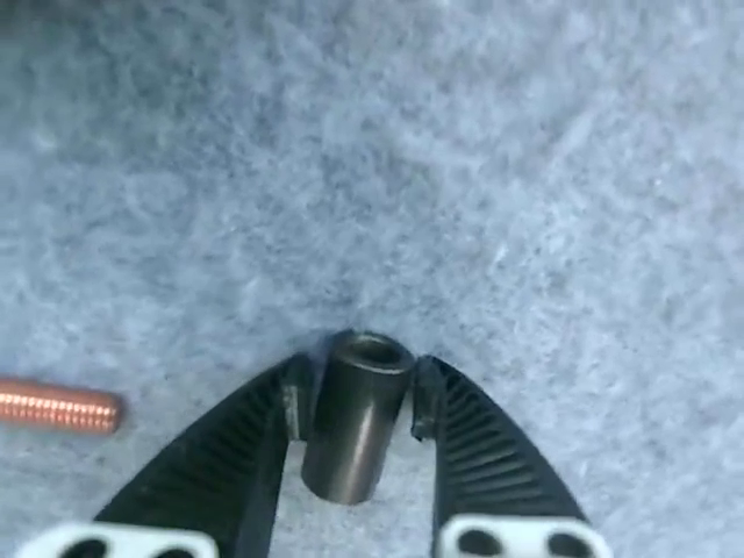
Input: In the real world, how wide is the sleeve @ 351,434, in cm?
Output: A gripper closing on the sleeve @ 351,434 needs an opening of about 1.7 centimeters.
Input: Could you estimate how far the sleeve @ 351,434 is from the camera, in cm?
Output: The sleeve @ 351,434 sits 11.3 centimeters from the camera.
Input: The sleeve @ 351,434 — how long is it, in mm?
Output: The length of the sleeve @ 351,434 is about 39 millimeters.
